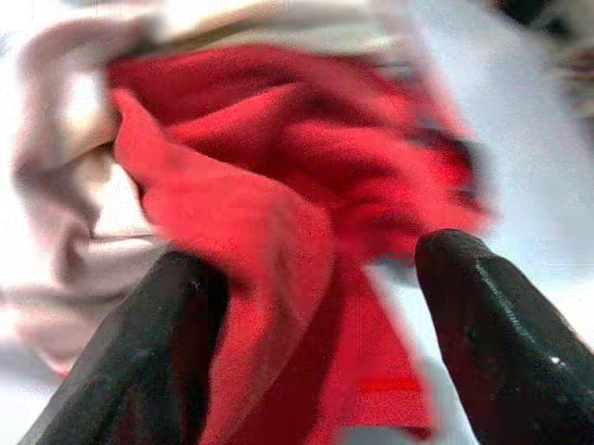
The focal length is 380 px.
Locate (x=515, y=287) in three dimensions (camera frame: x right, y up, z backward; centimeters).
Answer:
(3.9, -1.2, -6.8)

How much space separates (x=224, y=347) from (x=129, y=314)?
0.060 ft

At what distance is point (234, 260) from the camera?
6.8 cm

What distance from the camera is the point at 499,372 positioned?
0.063 m

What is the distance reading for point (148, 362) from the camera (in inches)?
2.21

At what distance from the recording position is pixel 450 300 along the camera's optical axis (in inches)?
3.15

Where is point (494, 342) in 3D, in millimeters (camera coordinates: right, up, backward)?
(33, -21, -65)

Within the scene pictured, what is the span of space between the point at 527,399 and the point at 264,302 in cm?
4.5

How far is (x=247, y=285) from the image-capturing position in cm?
6.9

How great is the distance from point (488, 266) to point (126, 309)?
66 millimetres

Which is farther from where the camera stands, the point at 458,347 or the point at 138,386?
the point at 458,347

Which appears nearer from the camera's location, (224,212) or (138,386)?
(138,386)

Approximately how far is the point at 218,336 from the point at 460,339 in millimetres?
47

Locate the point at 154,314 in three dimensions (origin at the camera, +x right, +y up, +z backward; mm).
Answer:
(-23, -15, -61)

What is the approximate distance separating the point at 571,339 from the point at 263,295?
0.051 metres

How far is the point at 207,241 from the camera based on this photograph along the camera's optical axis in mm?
70

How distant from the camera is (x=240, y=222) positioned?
0.074 metres

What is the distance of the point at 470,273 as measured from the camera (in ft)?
0.240

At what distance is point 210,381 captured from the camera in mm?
69

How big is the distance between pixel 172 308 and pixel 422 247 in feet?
0.204
